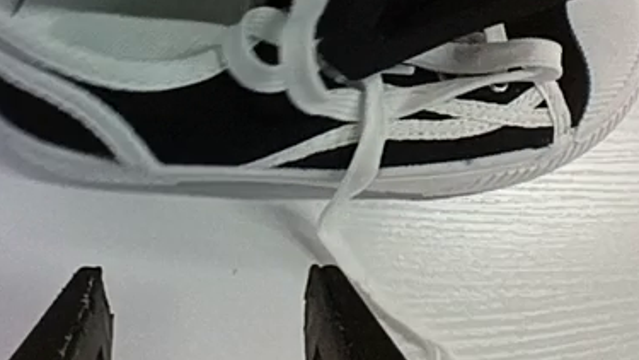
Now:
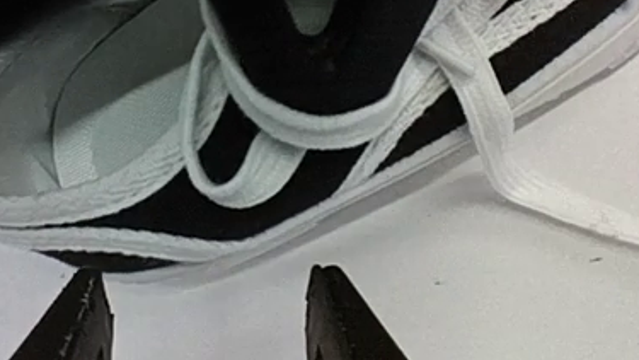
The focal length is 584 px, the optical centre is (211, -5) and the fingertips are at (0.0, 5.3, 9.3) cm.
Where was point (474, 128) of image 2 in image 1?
[349, 177]
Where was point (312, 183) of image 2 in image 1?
[233, 147]
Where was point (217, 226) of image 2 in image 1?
[163, 143]
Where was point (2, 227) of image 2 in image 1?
[1, 45]
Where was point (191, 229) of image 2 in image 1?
[150, 135]
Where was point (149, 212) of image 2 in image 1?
[136, 103]
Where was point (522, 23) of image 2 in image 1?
[413, 132]
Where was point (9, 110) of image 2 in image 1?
out of view
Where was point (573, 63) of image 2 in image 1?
[416, 175]
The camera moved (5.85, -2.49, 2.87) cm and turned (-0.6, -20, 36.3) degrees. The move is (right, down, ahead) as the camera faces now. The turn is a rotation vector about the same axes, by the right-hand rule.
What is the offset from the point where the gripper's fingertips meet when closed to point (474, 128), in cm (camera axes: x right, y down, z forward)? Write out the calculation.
Match in image 1: (349, 177)
Lens distortion: significant, but it mostly cancels in the depth
Without the rotation = (349, 177) rotated by (0.6, 20, -36.3) degrees = (683, -5)
Shift in x = 683 − 474 = 209 px
Pixels from centre = 683 − 211 = 472 px
Depth = (focal length × move right − pixels from centre × move ahead) ÷ shift = (584 × 5.85 − 472 × 2.87) ÷ 209 = (3416.4 − 1354.64) ÷ 209 = 2061.76 ÷ 209 = 9.9 cm
Right of the camera ≈ 4.9 cm
Down from the camera ≈ 2.5 cm
Offset = (right, down, depth) − fingertips = (4.9, 2.5, 9.9) − (0.0, 5.3, 9.3) = (4.9, -2.8, 0.6) cm
If I closed now, would that point be between the fingertips? no
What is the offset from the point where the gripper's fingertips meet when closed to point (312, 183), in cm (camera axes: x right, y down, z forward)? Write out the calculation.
Match in image 1: (233, 147)
Lens distortion: small
Without the rotation = (233, 147) rotated by (0.6, 20, -36.3) degrees = (531, 42)
Shift in x = 531 − 312 = 219 px
Pixels from centre = 531 − 211 = 320 px
Depth = (focal length × move right − pixels from centre × move ahead) ÷ shift = (584 × 5.85 − 320 × 2.87) ÷ 219 = (3416.4 − 918.4) ÷ 219 = 2498 ÷ 219 = 11.4 cm
Right of the camera ≈ 2.1 cm
Down from the camera ≈ 3.8 cm
Offset = (right, down, depth) − fingertips = (2.1, 3.8, 11.4) − (0.0, 5.3, 9.3) = (2.1, -1.5, 2.1) cm
If I closed now, would that point be between the fingertips? no
